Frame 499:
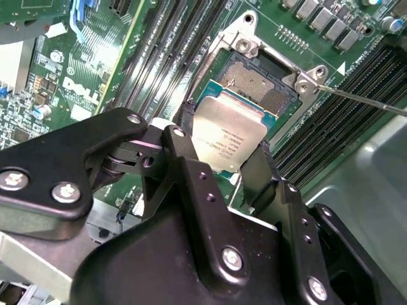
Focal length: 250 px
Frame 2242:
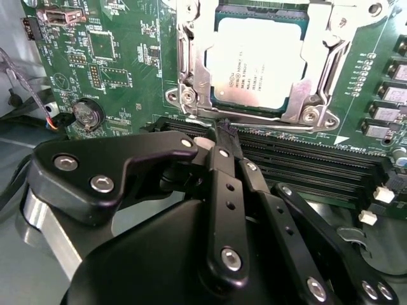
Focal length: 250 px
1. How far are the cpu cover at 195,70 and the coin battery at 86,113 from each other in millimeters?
92 mm
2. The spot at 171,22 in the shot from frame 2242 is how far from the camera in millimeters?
133 mm
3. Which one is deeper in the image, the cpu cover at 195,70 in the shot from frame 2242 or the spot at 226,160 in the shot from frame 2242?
the cpu cover at 195,70 in the shot from frame 2242
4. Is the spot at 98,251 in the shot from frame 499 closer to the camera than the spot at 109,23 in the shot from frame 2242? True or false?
true
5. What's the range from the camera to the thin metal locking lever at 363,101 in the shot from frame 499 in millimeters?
121 mm
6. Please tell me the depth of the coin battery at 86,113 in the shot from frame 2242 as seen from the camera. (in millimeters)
180 mm
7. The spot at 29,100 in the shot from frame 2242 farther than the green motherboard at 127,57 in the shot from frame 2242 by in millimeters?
65 mm
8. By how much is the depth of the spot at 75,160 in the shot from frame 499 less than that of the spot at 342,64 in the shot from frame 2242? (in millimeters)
46 mm
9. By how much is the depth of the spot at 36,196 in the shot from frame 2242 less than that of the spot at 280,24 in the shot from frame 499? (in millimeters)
75 mm
